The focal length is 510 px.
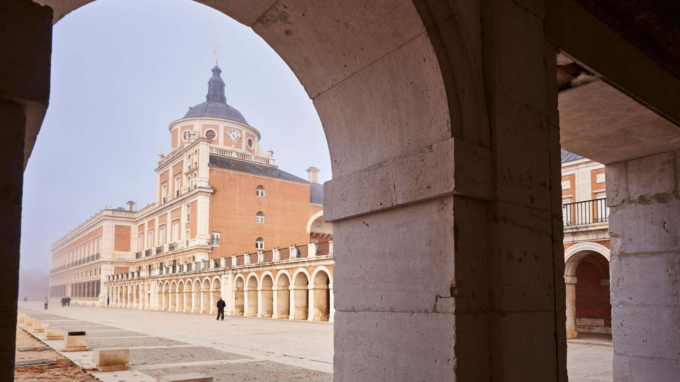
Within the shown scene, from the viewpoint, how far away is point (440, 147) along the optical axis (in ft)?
8.61

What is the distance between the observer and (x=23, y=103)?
153cm

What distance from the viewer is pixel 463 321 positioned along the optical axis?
2.49 m

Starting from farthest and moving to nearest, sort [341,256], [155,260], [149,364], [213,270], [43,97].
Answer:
[155,260] → [213,270] → [149,364] → [341,256] → [43,97]

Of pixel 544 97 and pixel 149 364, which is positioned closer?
pixel 544 97

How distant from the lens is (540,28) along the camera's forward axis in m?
3.34

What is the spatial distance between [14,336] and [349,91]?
222cm

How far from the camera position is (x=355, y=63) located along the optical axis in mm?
3029

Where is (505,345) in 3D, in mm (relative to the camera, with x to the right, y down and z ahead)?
(856, 799, 2641)

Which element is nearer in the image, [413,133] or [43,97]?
[43,97]

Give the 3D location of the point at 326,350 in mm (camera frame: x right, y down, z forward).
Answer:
(-331, 3773, 12078)

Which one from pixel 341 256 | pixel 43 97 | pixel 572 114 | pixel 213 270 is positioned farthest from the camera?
pixel 213 270

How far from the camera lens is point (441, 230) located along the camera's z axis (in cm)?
259

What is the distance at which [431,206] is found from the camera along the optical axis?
267cm

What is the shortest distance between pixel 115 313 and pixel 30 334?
21.9m

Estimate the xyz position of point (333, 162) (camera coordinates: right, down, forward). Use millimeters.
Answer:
(-44, -188, 3406)

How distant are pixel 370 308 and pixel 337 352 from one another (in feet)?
1.44

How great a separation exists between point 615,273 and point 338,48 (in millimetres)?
4006

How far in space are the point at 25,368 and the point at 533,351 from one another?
362 inches

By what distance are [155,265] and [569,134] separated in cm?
5106

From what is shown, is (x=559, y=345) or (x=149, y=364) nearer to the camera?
(x=559, y=345)

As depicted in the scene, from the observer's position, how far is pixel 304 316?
2652 cm

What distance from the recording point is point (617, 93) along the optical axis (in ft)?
13.3
